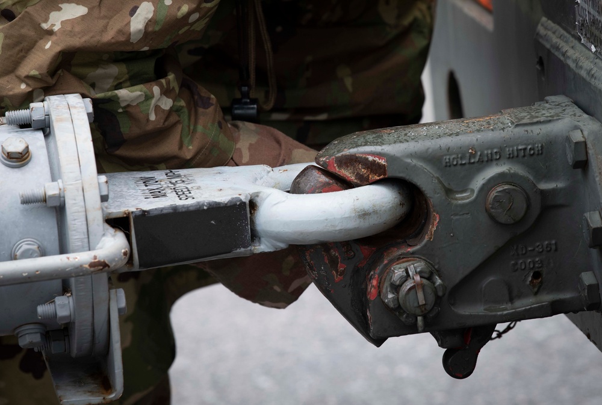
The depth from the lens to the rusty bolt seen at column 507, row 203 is 94.8 centimetres.
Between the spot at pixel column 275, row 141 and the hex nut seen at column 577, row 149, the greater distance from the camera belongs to the spot at pixel column 275, row 141.
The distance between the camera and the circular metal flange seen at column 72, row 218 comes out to 86.5 centimetres.
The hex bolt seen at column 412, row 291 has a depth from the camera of 94.4 centimetres.
